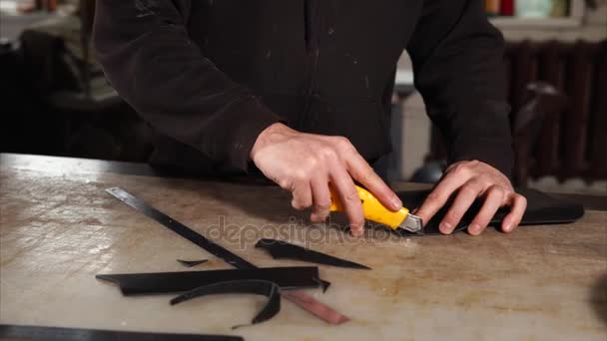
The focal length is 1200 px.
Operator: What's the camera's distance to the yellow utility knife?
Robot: Approx. 1.3 m.
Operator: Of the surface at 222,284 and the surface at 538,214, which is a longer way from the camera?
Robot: The surface at 538,214.
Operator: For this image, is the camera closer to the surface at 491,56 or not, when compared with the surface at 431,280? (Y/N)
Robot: N.
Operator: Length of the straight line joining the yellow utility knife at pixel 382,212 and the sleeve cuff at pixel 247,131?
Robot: Approx. 0.2 m.
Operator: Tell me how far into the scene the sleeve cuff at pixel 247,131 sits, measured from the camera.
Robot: Approx. 1.3 m.
